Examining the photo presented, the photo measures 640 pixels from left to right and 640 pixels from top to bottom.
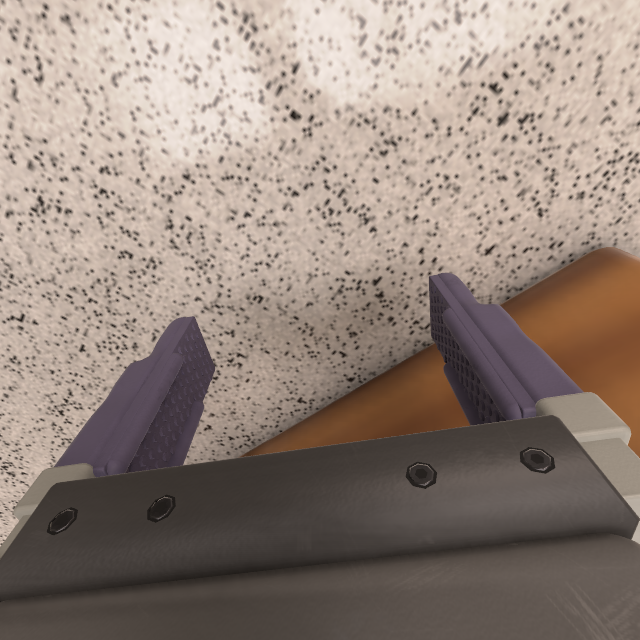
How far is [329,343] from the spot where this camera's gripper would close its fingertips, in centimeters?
6.2

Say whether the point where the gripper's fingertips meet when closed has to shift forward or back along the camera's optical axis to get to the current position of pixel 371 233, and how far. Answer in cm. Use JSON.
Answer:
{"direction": "forward", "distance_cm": 2.9}

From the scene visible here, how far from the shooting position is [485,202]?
0.577ft

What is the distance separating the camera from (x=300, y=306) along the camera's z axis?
7.95 inches

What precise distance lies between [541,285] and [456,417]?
8.5cm

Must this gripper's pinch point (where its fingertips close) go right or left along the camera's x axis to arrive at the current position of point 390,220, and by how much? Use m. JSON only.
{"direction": "right", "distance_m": 0.037}

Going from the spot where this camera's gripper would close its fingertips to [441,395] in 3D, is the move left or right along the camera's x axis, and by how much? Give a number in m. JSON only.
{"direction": "right", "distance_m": 0.061}

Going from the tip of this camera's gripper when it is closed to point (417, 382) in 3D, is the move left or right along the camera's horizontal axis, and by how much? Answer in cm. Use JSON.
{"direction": "right", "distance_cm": 5.4}

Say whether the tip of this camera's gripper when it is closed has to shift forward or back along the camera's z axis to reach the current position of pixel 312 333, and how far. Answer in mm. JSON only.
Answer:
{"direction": "forward", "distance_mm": 57}

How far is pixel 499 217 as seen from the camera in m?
0.179

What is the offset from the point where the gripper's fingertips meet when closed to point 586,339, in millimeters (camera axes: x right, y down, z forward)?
(111, 6, -4)

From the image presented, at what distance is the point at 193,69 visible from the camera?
0.149 meters

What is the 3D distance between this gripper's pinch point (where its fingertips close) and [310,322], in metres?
0.053

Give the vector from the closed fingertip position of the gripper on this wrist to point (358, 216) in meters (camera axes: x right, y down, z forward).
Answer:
(0.021, -0.053, 0.025)

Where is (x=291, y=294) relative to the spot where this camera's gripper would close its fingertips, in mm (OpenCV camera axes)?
(-13, -16, 45)

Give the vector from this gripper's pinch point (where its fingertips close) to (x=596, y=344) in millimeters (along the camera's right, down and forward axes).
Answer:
(112, 8, -8)

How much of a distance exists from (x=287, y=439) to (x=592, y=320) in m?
0.173

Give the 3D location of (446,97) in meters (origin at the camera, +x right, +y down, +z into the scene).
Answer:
(0.053, -0.094, 0.155)

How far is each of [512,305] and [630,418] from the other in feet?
0.268

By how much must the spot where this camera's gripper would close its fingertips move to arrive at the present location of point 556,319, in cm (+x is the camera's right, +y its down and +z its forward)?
(11.0, -0.2, 1.3)
